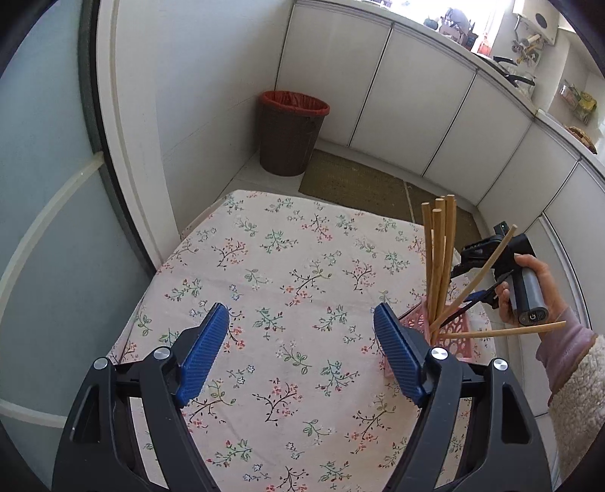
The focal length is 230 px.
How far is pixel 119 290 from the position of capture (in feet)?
0.78

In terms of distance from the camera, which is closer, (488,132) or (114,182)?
(114,182)

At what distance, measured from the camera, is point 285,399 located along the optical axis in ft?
0.74

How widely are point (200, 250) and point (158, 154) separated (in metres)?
0.15

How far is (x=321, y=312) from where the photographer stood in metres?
0.31

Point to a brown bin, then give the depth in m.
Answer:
[291, 133], 0.748 m

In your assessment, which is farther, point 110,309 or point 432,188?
point 432,188

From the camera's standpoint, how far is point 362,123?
0.92 meters

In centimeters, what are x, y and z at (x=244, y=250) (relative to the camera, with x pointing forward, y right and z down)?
(34.3, -8.7, 0.4)

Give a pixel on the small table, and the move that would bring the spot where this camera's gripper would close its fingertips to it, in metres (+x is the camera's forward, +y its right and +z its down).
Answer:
[287, 265], offset (0.211, -0.021, -0.009)

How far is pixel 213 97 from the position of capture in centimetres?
46.7

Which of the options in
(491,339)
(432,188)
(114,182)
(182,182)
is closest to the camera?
(114,182)

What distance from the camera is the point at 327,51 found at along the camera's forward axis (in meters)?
0.69

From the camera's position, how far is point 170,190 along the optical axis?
1.519 ft

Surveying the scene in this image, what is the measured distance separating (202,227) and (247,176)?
1.878 feet

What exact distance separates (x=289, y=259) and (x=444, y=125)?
974mm

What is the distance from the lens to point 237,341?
0.26 m

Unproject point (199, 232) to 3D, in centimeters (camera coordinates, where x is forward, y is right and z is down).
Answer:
(34.2, -16.2, -2.4)

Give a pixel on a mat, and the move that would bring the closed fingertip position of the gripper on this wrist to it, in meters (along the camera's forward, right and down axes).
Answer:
(352, 182), offset (0.850, 0.217, -0.321)

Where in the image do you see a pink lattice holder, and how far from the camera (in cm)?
[452,341], 23.3 cm

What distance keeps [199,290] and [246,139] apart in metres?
0.71
